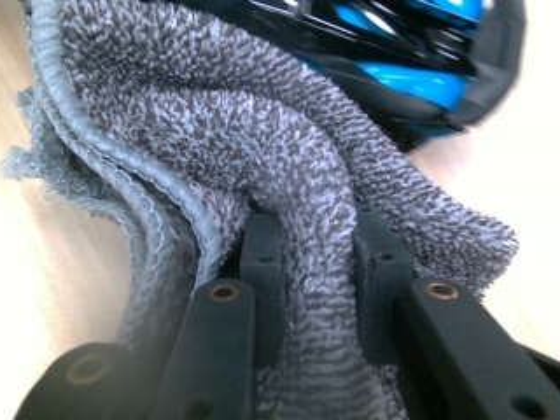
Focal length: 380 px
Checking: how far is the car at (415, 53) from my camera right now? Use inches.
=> 4.3 in
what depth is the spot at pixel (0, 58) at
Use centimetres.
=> 12.3 cm
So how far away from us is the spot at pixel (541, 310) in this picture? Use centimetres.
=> 12.8 cm
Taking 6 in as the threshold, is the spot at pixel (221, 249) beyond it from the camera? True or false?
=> false
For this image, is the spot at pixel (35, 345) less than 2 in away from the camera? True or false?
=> false
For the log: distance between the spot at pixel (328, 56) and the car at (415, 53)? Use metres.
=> 0.026 m
